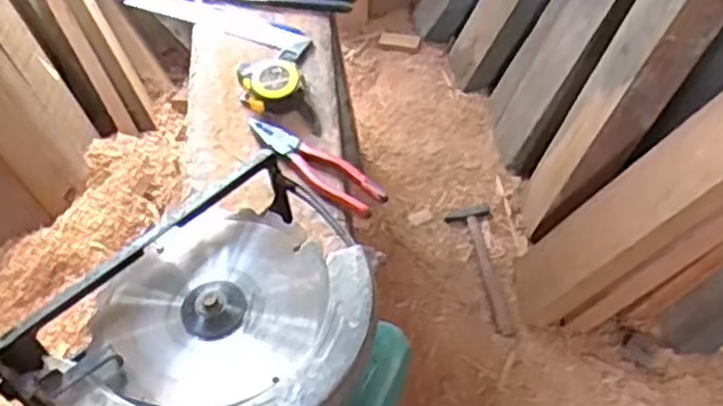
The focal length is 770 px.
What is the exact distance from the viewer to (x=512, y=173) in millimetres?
1552

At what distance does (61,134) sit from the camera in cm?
130.4

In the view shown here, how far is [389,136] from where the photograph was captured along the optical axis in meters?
1.640

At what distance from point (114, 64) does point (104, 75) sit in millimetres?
41

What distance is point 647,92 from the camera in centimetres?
116.8

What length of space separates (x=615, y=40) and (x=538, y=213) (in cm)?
35.4

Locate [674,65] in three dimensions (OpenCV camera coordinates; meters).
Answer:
(0.463, -0.203, 1.138)

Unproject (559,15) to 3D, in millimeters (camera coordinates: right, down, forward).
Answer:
(364, -345, 1413)

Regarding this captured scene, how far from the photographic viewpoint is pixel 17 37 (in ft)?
4.110

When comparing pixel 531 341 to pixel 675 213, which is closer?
pixel 675 213

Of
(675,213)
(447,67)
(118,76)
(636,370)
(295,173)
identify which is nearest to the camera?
(295,173)

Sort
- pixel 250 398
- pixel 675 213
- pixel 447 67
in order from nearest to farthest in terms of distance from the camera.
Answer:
pixel 250 398 → pixel 675 213 → pixel 447 67

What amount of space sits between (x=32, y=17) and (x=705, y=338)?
1303mm

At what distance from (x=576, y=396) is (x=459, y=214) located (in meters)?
0.418

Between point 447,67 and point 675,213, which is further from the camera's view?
point 447,67

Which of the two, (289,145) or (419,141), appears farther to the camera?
(419,141)

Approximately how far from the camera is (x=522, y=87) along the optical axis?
4.978 ft

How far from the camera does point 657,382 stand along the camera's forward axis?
4.174 feet

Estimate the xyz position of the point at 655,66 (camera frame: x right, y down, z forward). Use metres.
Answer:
(0.436, -0.202, 1.141)

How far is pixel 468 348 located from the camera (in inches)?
53.78

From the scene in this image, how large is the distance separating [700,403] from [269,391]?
101.2 cm

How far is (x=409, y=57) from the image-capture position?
1.761 meters

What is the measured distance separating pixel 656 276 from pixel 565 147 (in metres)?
0.277
